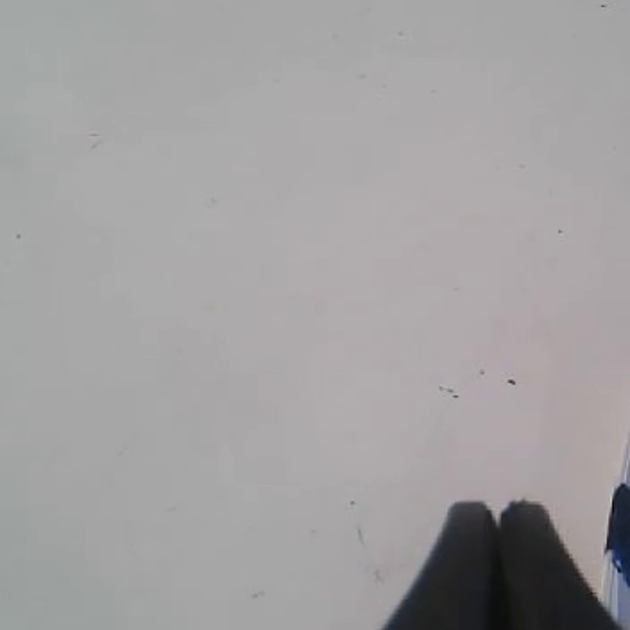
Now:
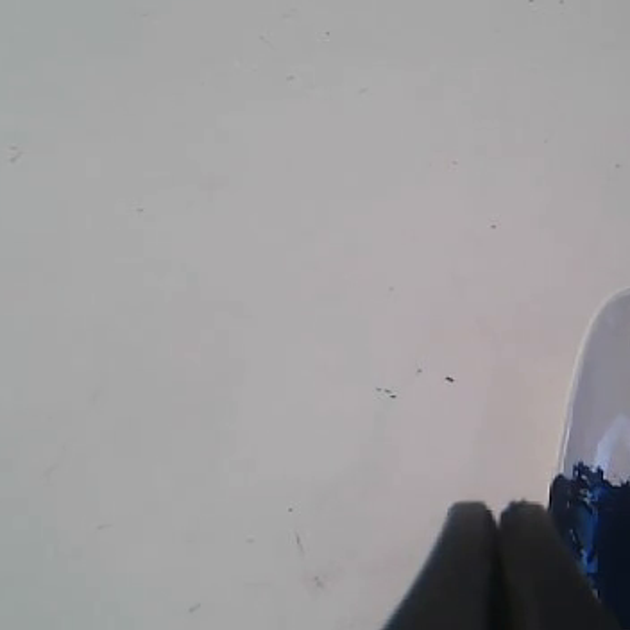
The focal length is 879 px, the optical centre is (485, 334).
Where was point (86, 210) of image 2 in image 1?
[162, 198]
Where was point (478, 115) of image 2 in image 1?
[547, 119]
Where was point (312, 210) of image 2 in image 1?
[380, 207]
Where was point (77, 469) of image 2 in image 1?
[147, 451]
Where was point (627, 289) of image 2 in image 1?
out of view
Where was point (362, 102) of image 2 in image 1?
[431, 103]
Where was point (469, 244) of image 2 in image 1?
[535, 248]
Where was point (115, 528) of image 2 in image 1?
[182, 511]
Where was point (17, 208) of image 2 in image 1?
[95, 193]
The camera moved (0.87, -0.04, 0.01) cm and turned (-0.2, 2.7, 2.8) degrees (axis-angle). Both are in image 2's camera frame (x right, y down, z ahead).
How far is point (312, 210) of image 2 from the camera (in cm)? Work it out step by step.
Same point in image 1: (380, 207)
Lens distortion: small
With the camera's turn undone = (380, 207) rotated by (0.2, -2.7, -2.8) degrees = (331, 209)
Parallax in x = 331 − 312 = 19 px
Pixels from centre = 331 − 485 = -154 px
Depth = (focal length × move right − pixels from centre × move ahead) ÷ parallax = (879 × 0.87 − (-154) × 0.01) ÷ 19 = (764.73 − (-1.54)) ÷ 19 = 766.27 ÷ 19 = 40.3 cm
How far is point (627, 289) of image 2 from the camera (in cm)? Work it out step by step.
Same point in image 1: out of view, so can't triangulate
Estimated depth ≈ 36.9 cm
